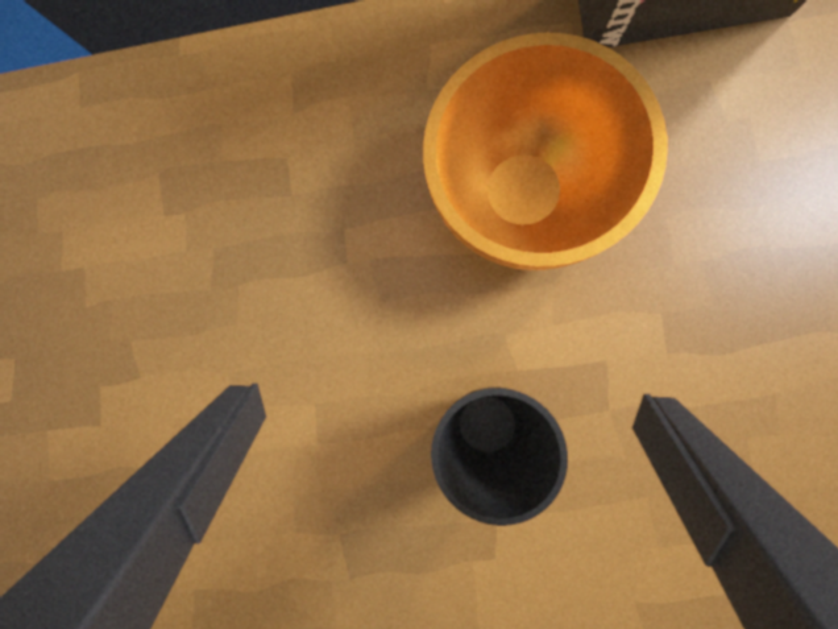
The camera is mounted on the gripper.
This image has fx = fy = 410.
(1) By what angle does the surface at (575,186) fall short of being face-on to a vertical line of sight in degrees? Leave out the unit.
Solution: 36
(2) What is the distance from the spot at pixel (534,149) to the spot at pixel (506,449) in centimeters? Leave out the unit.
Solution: 14.4
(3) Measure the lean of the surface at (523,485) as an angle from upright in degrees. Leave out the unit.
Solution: 8
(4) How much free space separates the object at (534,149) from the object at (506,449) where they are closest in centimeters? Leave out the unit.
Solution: 4.7
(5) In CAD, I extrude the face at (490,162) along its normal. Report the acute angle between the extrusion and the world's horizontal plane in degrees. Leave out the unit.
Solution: 55
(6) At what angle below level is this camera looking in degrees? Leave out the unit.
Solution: 84
